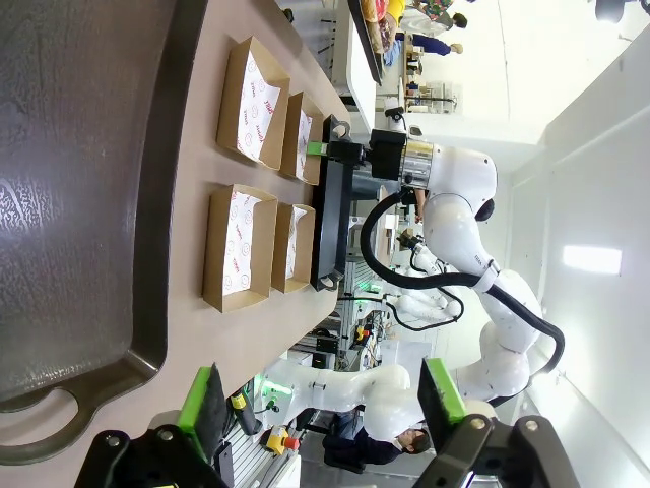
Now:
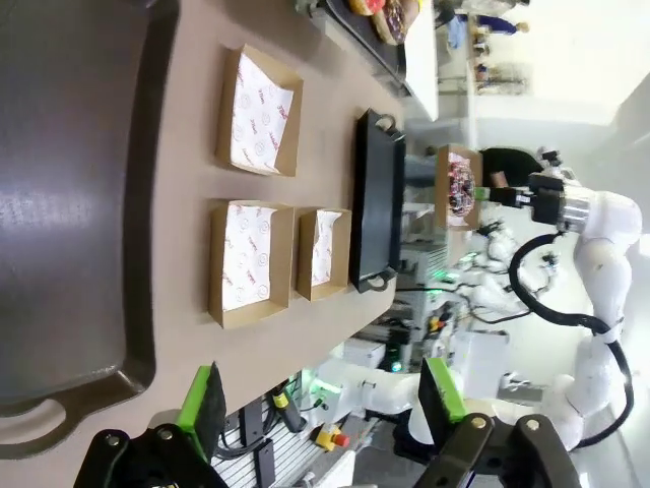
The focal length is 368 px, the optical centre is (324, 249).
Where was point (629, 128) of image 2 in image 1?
[555, 147]
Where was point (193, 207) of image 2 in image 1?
[196, 189]
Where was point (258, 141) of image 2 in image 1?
[248, 132]
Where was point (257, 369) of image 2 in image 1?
[237, 361]
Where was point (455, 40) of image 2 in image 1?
[390, 57]
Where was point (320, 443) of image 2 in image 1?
[270, 447]
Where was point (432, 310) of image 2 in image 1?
[358, 319]
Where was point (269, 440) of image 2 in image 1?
[228, 443]
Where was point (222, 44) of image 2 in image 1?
[229, 35]
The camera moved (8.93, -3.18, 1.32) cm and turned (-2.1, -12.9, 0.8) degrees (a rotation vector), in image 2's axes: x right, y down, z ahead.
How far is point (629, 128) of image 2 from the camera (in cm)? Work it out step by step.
In image 1: (555, 147)
Lens distortion: too large to triangulate
Depth by eye: about 271.5 cm
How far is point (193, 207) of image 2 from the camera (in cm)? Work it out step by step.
In image 1: (196, 189)
Lens distortion: too large to triangulate
Depth by eye: about 37.4 cm
